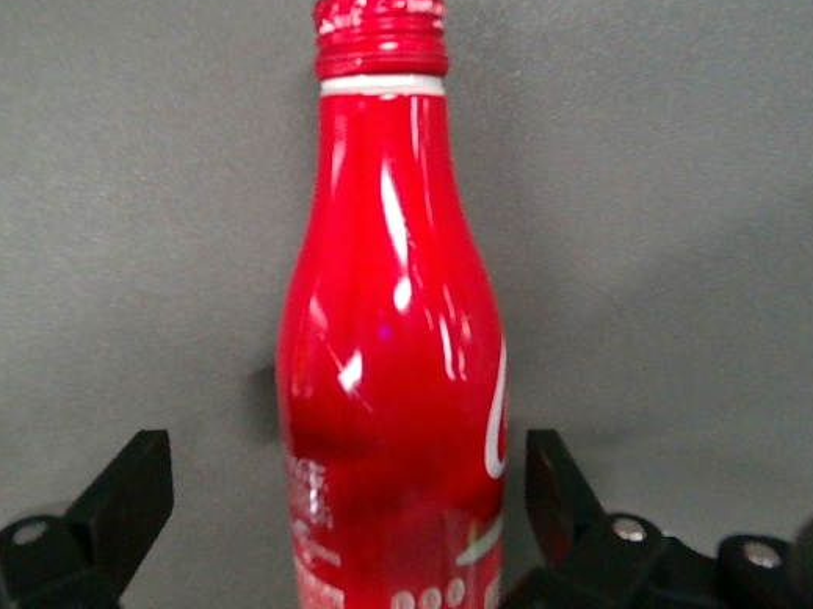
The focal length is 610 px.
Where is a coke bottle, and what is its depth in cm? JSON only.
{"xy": [392, 343], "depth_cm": 11.5}
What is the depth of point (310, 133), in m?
0.157
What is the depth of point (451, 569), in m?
0.121
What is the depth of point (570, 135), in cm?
15.5
